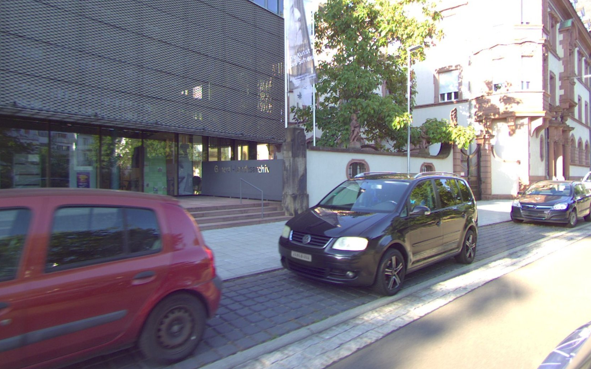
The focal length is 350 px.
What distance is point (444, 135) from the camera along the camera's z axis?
18411mm

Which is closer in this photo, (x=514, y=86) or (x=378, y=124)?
(x=378, y=124)

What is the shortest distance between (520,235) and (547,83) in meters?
19.6

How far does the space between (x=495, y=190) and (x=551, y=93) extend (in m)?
7.53

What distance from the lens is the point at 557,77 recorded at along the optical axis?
2850 cm

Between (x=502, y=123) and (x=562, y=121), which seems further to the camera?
(x=562, y=121)

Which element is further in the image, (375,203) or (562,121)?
(562,121)

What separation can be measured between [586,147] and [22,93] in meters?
46.6

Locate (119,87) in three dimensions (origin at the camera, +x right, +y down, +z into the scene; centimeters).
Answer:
(-624, -330, 1218)

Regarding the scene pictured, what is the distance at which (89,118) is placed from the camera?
425 inches

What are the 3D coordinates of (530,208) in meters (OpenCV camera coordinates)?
(7.71, 0.76, 12.07)

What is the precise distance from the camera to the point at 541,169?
25.0 metres

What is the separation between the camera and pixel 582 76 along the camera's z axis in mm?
35489

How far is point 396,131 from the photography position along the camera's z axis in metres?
18.0

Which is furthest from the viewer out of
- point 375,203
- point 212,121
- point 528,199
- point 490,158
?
point 490,158

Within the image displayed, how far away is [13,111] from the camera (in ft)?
31.0

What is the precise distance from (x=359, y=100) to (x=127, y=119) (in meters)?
9.34

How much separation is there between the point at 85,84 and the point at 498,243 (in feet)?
42.0

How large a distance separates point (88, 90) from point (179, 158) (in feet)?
16.2

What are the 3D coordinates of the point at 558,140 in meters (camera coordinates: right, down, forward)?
(20.40, -3.33, 28.50)

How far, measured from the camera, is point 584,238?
9173mm

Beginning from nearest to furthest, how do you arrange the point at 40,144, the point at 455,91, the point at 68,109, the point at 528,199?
the point at 68,109 → the point at 528,199 → the point at 40,144 → the point at 455,91

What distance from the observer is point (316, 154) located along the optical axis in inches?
508
